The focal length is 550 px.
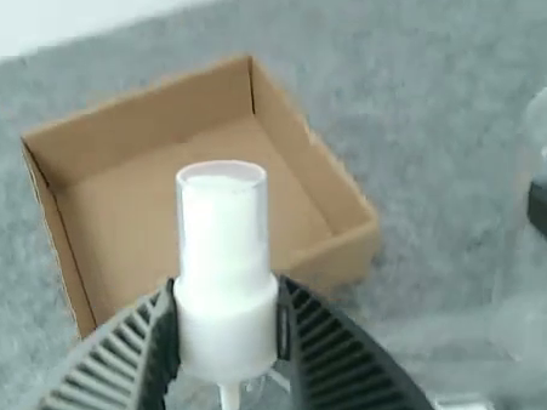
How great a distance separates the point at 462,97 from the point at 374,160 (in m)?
0.073

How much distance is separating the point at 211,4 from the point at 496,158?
23.6cm

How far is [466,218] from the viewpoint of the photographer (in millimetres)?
305

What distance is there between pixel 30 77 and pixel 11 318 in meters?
0.191

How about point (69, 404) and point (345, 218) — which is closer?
point (69, 404)

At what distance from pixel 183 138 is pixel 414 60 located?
0.160 meters

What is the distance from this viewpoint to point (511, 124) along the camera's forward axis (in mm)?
336

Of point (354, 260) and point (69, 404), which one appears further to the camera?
point (354, 260)

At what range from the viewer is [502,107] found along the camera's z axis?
34.3cm

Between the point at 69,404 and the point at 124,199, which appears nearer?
the point at 69,404

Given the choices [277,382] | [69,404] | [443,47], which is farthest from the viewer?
[443,47]

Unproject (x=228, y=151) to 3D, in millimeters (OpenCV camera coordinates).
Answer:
(-29, -35, 355)

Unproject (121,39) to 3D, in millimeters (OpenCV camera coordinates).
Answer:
(-115, -125, 414)

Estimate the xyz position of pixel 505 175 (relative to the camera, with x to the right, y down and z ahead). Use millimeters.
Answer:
(131, -17, 318)

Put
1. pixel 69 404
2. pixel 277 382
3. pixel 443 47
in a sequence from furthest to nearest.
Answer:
1. pixel 443 47
2. pixel 277 382
3. pixel 69 404

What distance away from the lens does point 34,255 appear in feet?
1.033

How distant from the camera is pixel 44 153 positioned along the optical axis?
32.9 cm

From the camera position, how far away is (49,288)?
0.303 meters

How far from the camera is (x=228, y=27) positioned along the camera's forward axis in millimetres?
405

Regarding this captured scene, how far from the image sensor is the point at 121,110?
33.3cm

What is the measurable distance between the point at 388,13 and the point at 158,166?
19.2cm

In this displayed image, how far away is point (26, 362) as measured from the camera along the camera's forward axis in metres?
0.281

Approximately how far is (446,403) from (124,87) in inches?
11.41
